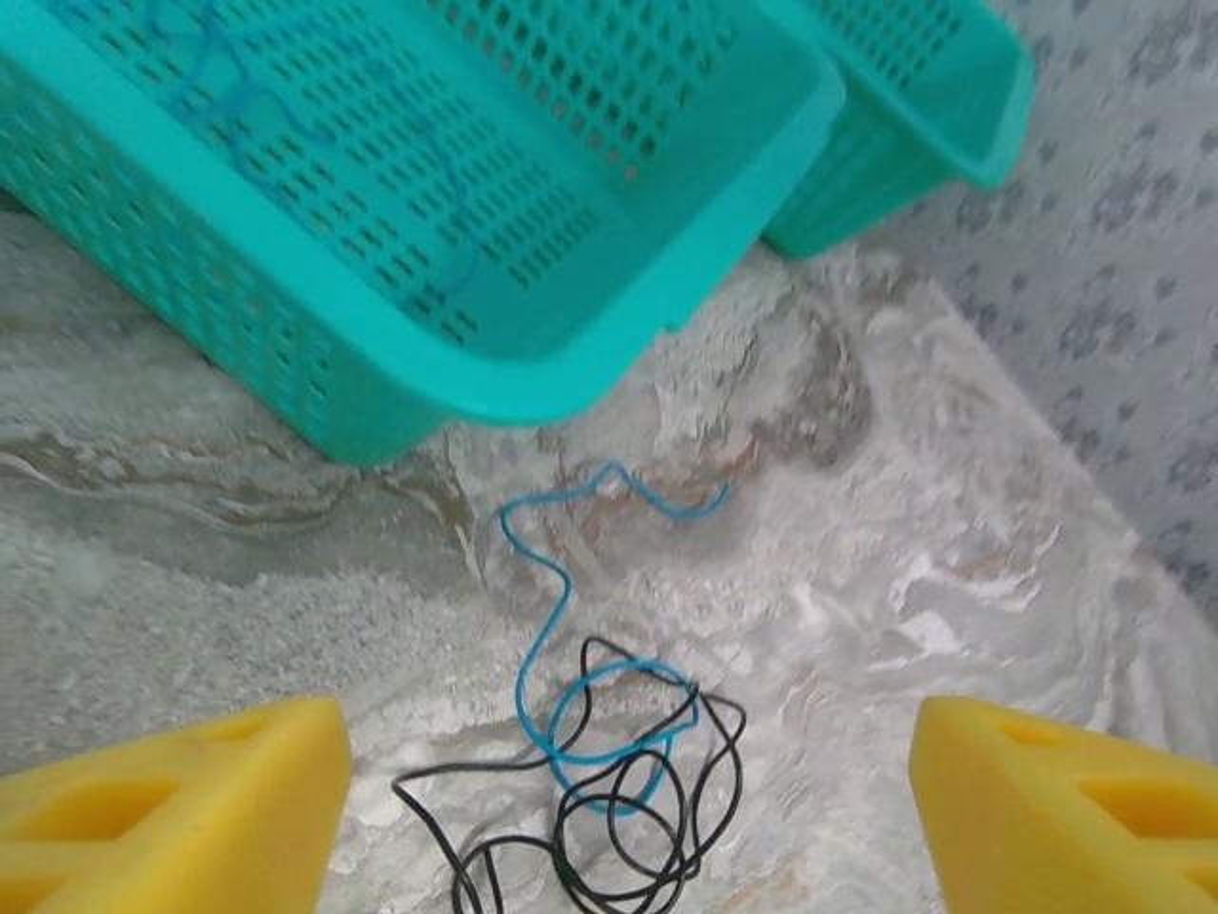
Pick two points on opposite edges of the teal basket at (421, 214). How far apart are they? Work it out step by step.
Real span ≈ 18.9 cm
Edge pixels: (61, 232), (760, 232)
Span in the image = 760 - 61 = 699 px
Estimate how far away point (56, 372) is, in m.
0.200
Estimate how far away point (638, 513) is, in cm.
27.5
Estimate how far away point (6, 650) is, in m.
0.167
